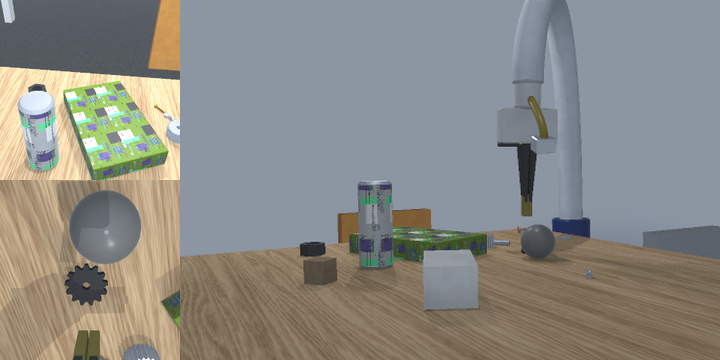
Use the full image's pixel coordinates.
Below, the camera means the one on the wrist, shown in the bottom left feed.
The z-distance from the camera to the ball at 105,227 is 4.5 inches.
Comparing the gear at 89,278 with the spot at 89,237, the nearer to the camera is the spot at 89,237.
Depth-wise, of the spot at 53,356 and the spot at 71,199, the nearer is the spot at 71,199.
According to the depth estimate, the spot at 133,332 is 8.0 inches from the camera.
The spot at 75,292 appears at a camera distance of 7.2 inches.
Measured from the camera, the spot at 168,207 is 6.3 inches away.
